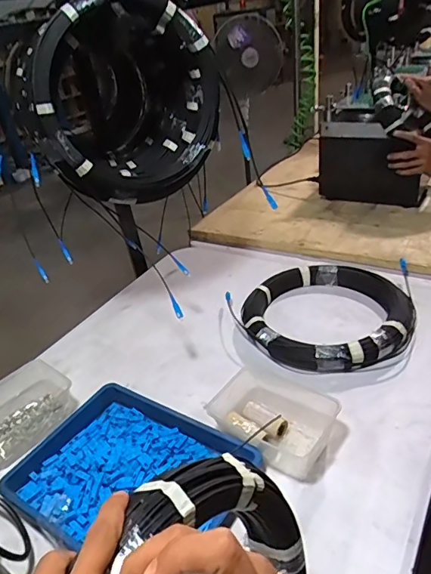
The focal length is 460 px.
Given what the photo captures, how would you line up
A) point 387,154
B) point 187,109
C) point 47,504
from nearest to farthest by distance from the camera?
point 47,504 → point 187,109 → point 387,154

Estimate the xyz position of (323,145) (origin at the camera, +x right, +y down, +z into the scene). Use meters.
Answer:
(0.298, -0.392, 1.269)

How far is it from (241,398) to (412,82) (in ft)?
3.492

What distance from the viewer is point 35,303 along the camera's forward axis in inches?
85.36

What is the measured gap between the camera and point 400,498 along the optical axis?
59.8cm

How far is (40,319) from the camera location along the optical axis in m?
2.093

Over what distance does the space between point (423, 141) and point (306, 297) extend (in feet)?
1.676

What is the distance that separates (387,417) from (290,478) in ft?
0.596

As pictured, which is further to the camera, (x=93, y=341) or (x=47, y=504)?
(x=93, y=341)

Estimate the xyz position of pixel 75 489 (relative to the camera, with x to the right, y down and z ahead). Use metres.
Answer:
(-0.201, 0.290, 0.658)

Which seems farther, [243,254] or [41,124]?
[243,254]

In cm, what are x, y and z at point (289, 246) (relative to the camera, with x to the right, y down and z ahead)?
(19.2, -10.5, 118.7)

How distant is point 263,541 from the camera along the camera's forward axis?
0.430 meters

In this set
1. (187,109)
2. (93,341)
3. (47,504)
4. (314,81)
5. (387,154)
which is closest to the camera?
(47,504)

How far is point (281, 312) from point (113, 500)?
25.95 inches

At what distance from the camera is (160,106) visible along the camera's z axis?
970 mm

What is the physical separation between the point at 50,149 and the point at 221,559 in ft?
2.164

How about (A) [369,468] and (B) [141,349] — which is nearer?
(A) [369,468]

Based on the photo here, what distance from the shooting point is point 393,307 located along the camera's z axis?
0.910 metres

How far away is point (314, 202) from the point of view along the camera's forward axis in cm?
139.6

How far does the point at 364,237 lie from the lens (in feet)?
3.806

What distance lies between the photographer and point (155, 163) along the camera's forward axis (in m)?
0.947

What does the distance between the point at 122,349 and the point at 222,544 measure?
73.9cm
